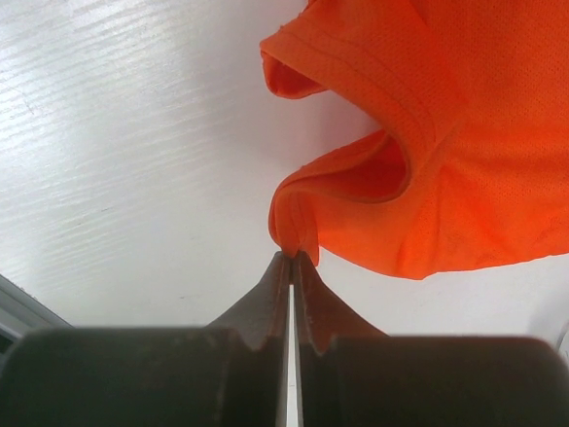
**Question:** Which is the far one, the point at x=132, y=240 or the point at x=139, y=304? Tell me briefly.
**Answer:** That's the point at x=139, y=304.

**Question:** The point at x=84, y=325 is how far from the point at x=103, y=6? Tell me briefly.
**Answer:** Just about 21.1 cm.

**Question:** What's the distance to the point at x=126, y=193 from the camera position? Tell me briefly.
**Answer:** Roughly 19.3 cm.

